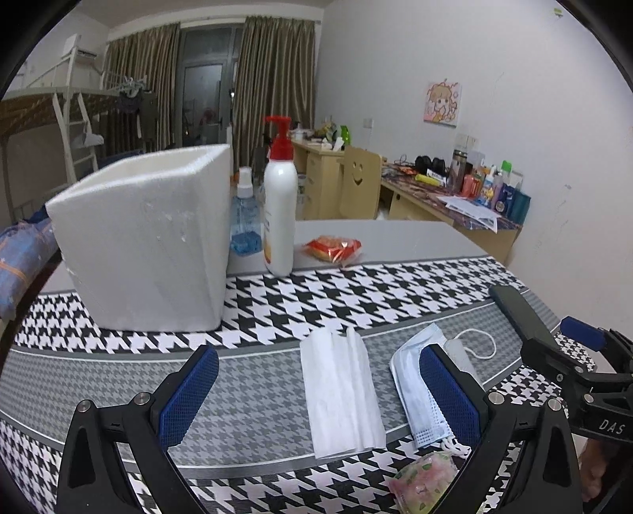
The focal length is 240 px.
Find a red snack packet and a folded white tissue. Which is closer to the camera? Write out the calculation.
Red snack packet: pixel (334, 249), depth: about 34.7 cm
Folded white tissue: pixel (340, 395), depth: about 17.1 cm
Compare the depths: 17.1 < 34.7
Answer: folded white tissue
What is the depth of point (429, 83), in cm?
111.3
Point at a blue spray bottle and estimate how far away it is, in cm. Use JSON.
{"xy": [243, 225], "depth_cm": 33.5}
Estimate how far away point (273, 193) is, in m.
0.255
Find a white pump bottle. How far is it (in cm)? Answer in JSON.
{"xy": [280, 206], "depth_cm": 26.3}
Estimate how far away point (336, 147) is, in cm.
168.4
